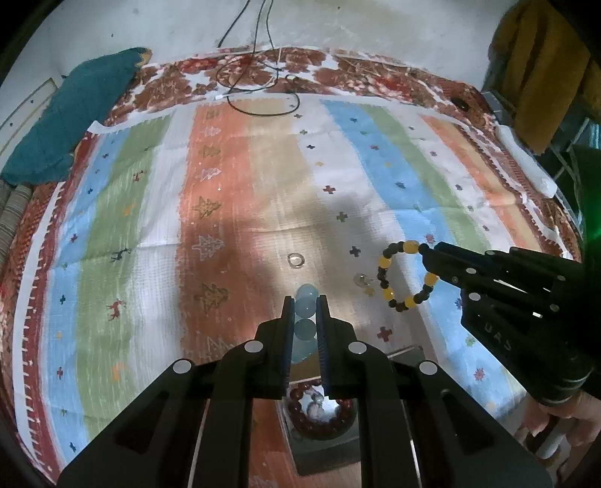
> Find which of the surface at column 464, row 351 and the surface at column 462, row 216 lies farther from the camera. Tell me briefly.
The surface at column 462, row 216 is deeper.
> Find which of the surface at column 457, row 375 and the surface at column 137, row 130 lies farther from the camera. Tell me briefly.
The surface at column 137, row 130 is deeper.
> Find which of the surface at column 304, row 139 and the surface at column 387, row 222 lies farther from the camera. Tell me briefly.
The surface at column 304, row 139 is deeper.
> Tell me how far into the scene the surface at column 436, row 198 sits, measured from the camera. Round it. Tell me briefly.
I'd estimate 39 cm.
> What distance is there between the surface at column 457, row 375 and the surface at column 304, row 139? Round it. Tell me briefly.
It's about 48 cm.
